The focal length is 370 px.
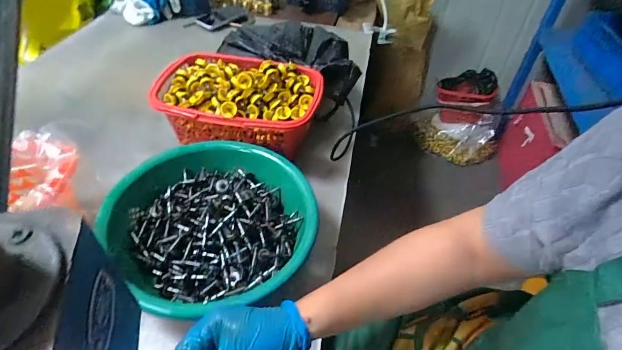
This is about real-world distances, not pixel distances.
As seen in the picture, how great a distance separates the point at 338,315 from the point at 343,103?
18.72 inches

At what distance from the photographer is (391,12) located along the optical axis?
4.091 feet

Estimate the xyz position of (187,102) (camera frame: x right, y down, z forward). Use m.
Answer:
(-0.196, -0.116, 0.593)

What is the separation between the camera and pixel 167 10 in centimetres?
102.4

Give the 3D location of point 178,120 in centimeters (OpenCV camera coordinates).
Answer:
(-21.8, -9.0, 61.1)

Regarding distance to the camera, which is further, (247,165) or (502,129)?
(502,129)

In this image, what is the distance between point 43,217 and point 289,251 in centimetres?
37.3

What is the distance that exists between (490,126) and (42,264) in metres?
1.550

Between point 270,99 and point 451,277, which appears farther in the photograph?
point 270,99

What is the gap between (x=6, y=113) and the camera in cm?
14.6

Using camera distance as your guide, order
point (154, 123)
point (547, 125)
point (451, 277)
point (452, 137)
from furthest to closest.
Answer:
point (452, 137), point (547, 125), point (154, 123), point (451, 277)

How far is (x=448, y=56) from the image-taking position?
169.1cm

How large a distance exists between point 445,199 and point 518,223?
4.550ft

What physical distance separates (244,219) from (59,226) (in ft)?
1.220

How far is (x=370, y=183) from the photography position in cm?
162.1

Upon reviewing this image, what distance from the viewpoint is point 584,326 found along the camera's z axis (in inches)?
9.03

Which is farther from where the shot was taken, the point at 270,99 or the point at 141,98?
the point at 141,98

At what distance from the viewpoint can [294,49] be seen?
73.3 centimetres

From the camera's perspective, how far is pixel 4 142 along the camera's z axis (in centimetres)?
14.8

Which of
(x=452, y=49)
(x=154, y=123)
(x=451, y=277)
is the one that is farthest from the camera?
(x=452, y=49)

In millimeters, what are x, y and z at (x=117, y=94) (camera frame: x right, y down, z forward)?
(-409, -170, 786)

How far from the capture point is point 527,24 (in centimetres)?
173.3

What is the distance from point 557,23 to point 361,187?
36.44 inches
